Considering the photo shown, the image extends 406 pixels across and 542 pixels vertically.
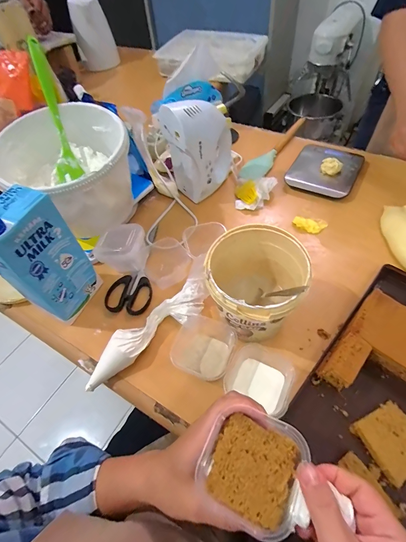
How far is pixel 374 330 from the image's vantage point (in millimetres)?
368

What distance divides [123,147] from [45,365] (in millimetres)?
1287

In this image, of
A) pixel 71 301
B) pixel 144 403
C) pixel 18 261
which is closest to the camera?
pixel 18 261

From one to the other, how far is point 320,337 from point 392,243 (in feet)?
0.744

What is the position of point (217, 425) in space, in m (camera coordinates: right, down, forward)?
(0.012, 0.133, 0.243)

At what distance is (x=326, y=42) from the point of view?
1449 millimetres

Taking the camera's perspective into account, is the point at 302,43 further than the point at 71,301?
Yes

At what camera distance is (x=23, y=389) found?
1319 millimetres

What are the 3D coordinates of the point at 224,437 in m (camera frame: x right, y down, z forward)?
(0.018, 0.142, 0.240)

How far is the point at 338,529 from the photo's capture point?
18.5 cm

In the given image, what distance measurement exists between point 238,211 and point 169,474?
479 millimetres

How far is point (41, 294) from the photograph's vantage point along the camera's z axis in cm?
38.5

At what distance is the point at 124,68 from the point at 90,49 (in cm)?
23.9

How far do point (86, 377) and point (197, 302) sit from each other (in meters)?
0.893

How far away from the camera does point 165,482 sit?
0.843 ft

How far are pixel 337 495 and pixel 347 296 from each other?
0.293 metres

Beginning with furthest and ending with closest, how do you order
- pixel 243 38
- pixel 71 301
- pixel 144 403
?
pixel 243 38
pixel 71 301
pixel 144 403

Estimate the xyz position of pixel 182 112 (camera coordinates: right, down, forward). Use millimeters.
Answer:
(-34, -265, 468)

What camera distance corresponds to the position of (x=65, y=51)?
3.304ft

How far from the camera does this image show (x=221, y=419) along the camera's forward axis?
0.245 meters

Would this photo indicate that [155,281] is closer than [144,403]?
No

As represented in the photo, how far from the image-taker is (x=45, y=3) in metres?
0.925

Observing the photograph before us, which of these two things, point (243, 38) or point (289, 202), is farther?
point (243, 38)
